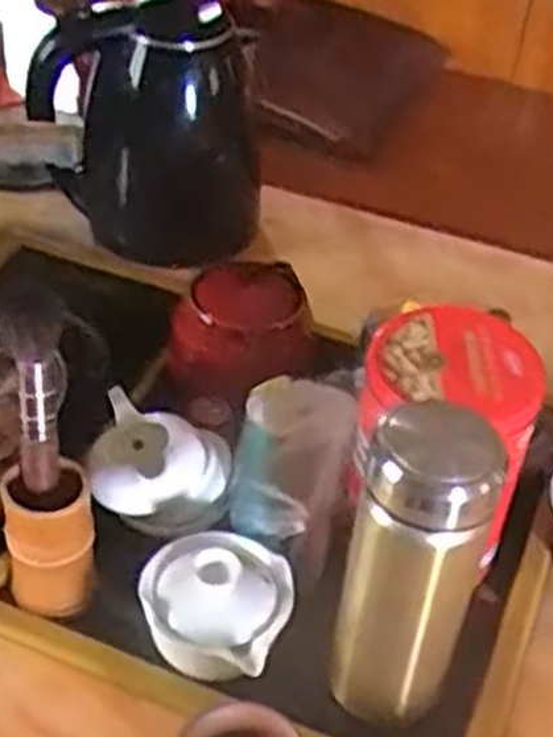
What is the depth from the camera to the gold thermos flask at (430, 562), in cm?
56.1
